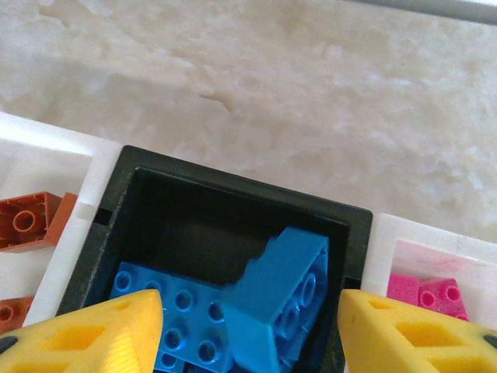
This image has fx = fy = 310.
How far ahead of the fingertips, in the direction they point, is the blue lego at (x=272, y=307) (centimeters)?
0.8 cm
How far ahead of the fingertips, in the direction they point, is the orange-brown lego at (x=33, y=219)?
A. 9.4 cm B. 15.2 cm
A. 9.4 cm
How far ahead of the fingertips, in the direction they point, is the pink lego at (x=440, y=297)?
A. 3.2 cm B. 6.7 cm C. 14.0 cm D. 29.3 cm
B. 6.7 cm
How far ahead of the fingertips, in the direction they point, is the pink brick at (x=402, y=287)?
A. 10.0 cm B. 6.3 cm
B. 6.3 cm
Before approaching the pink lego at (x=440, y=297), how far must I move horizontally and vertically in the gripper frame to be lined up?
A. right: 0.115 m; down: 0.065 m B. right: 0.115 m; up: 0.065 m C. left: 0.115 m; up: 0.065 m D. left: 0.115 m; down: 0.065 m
A. right: 0.115 m; down: 0.065 m
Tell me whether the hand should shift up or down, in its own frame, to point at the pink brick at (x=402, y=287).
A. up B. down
B. down
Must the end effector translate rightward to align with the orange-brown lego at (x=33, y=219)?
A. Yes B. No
B. No
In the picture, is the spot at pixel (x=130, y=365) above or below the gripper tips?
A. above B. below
B. below
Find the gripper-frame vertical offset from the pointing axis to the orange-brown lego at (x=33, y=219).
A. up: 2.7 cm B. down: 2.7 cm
B. down: 2.7 cm
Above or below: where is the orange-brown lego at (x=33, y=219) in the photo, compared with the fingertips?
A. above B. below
A. above
